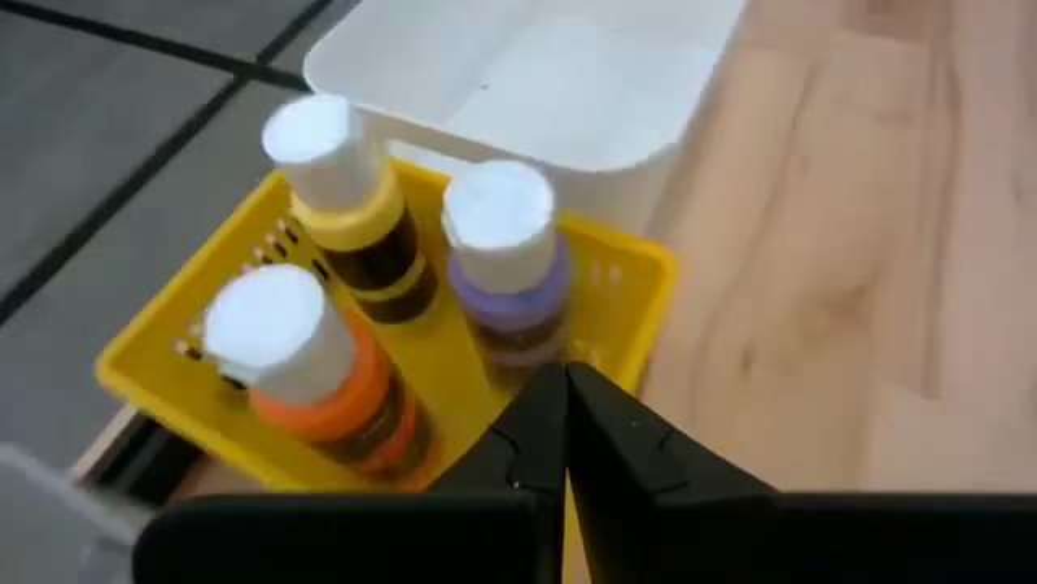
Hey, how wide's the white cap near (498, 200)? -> ~2.5 centimetres
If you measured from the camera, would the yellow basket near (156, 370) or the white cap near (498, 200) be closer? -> the white cap
